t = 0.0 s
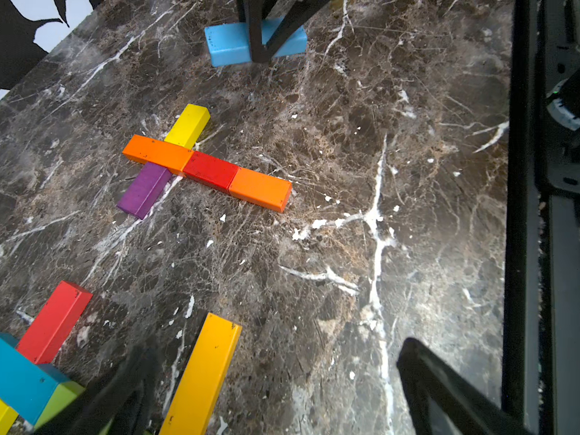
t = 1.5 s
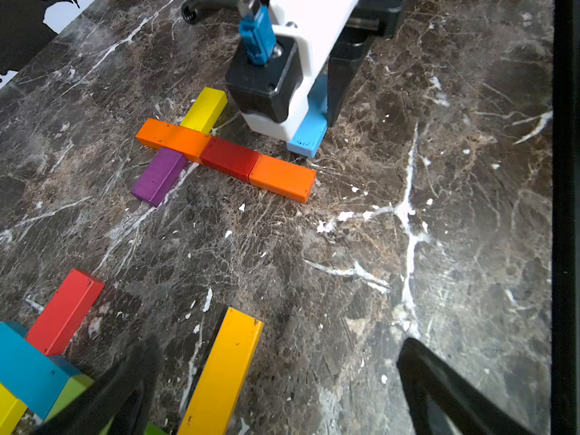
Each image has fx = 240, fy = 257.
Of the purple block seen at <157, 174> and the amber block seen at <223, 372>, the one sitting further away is the purple block.
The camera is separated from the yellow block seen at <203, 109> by 0.276 m.
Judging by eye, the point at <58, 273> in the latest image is 0.225 m from the camera.
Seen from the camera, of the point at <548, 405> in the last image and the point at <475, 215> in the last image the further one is the point at <475, 215> in the last image.
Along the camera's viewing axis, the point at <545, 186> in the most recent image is 0.231 m out.
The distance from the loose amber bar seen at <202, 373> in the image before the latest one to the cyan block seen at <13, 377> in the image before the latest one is 0.164 m.
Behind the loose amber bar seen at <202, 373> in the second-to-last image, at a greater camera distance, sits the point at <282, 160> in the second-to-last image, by 0.091 m.
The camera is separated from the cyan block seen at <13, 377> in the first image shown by 0.191 m.
